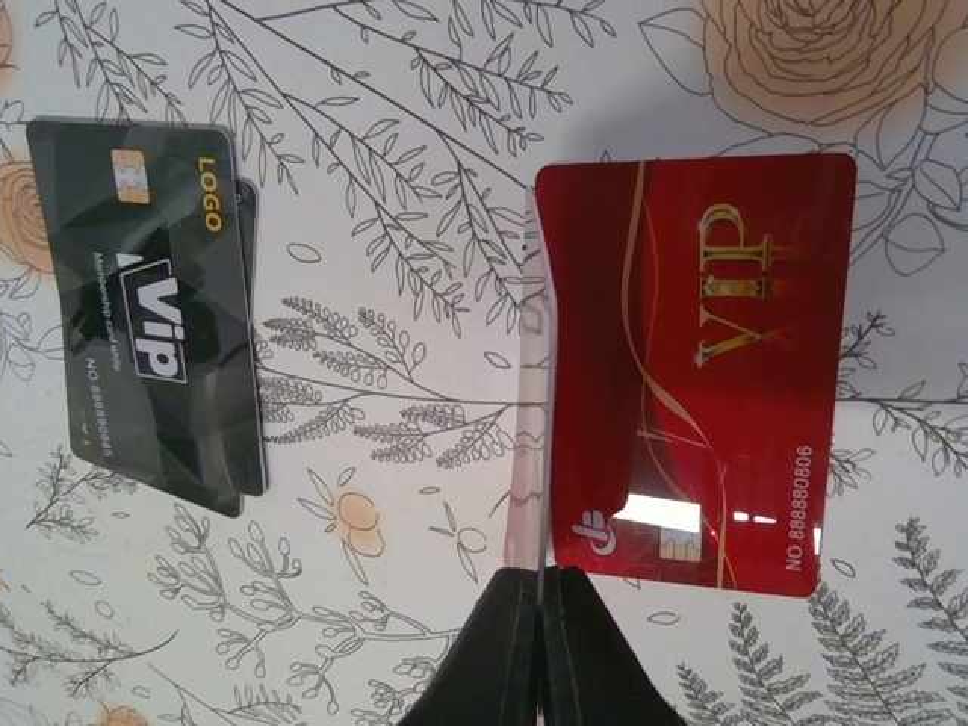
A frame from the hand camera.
**If the black card @ (138, 185) and the red card @ (694, 245) swapped places, on which side of the black card @ (138, 185) would the red card @ (694, 245) then be in the image, right or left?
Options: left | right**
left

**Rotating the image by a half turn, which half holds the black card @ (138, 185), left or right?
Options: right | left**
right

